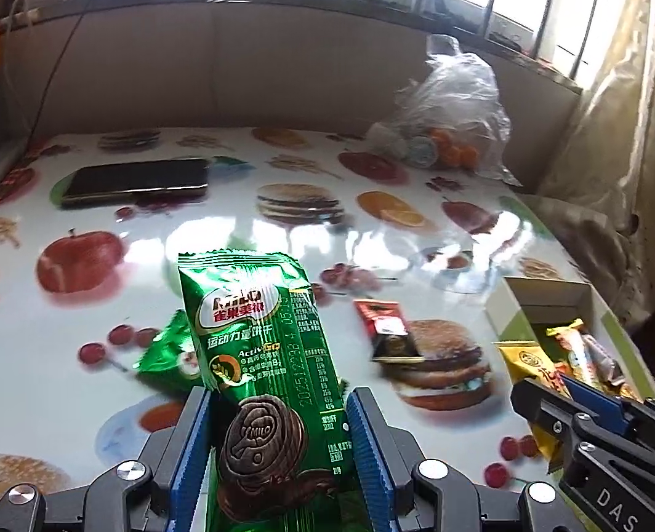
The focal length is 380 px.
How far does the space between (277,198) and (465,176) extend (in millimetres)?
325

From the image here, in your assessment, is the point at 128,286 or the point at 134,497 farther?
the point at 128,286

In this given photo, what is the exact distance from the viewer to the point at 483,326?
314mm

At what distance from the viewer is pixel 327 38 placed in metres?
0.523

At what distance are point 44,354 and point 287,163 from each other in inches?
14.19

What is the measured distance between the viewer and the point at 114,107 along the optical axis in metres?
0.478

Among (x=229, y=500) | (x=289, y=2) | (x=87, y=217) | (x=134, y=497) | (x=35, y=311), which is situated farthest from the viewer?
(x=289, y=2)

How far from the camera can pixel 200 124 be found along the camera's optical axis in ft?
1.786

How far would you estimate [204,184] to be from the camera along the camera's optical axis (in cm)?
37.9

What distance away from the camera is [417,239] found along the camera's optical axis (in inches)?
15.56

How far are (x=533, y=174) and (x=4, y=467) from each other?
96.9 centimetres

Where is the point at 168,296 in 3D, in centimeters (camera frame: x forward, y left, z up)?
(26.9, 12.0, -2.2)

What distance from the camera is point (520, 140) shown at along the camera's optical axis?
27.83 inches

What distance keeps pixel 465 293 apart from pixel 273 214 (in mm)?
203

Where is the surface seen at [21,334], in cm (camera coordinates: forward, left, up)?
(20.8, 22.3, -4.6)

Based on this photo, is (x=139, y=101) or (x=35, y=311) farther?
(x=139, y=101)

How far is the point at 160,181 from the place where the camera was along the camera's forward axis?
1.225 feet

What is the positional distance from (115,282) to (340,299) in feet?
0.599

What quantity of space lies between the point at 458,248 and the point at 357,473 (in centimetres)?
33.7

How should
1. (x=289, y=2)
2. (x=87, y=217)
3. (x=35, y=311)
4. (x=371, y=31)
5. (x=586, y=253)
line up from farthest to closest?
(x=586, y=253)
(x=371, y=31)
(x=289, y=2)
(x=87, y=217)
(x=35, y=311)

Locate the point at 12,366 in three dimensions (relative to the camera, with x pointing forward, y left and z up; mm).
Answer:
(188, 217, -65)

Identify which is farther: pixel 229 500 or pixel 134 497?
pixel 229 500

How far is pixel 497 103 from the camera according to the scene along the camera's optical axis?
0.468 meters
